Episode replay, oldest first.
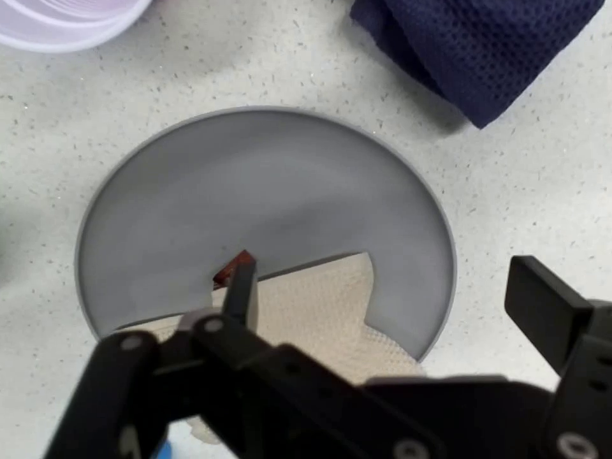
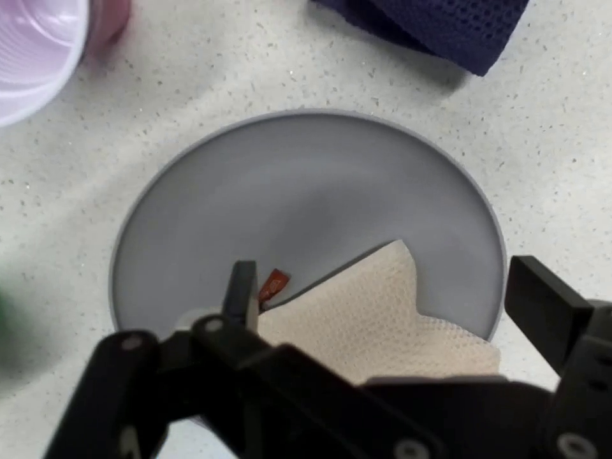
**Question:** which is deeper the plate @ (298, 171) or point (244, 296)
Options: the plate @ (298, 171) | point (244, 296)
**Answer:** the plate @ (298, 171)

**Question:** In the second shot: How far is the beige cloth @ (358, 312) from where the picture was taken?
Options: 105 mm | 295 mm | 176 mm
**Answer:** 295 mm

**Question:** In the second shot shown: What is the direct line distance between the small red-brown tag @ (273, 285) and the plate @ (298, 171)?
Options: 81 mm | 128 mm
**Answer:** 81 mm

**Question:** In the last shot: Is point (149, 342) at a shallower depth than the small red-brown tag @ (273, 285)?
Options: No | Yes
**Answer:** Yes

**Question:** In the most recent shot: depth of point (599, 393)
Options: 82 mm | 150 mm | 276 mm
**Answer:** 82 mm

